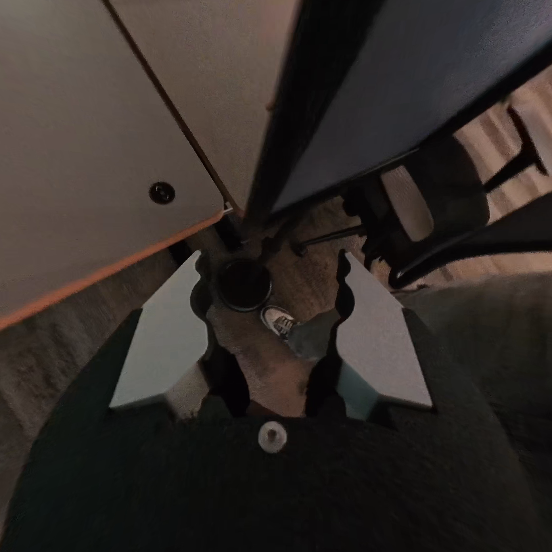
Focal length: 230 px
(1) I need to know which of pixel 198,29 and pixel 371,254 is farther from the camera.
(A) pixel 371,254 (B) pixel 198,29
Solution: A
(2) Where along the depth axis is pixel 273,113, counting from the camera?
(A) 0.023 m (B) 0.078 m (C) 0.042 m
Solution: B
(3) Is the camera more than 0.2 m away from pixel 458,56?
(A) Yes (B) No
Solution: B
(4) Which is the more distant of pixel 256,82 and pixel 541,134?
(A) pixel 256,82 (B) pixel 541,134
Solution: B
